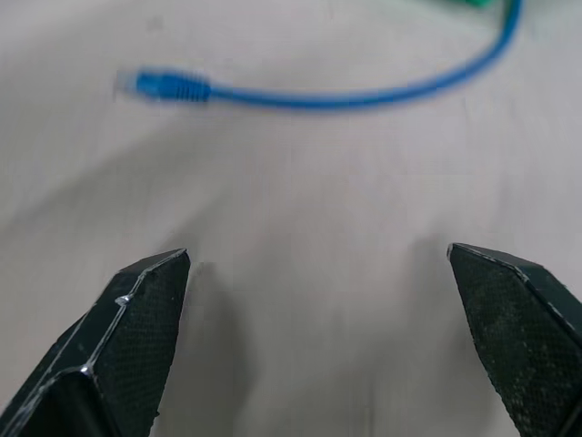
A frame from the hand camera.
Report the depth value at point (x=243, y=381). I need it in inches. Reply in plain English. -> Relative to the camera, point (x=243, y=381) sits at a depth of 3.6 inches.
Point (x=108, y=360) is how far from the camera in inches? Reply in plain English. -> Point (x=108, y=360) appears at a camera distance of 2.4 inches.
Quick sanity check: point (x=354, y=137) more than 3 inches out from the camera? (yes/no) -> yes
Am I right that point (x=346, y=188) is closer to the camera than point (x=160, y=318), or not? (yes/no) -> no
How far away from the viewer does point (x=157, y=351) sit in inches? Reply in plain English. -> From the viewpoint of this photo, point (x=157, y=351) is 3.0 inches away.
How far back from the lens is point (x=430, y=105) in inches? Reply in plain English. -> In camera coordinates, point (x=430, y=105) has a depth of 5.8 inches.
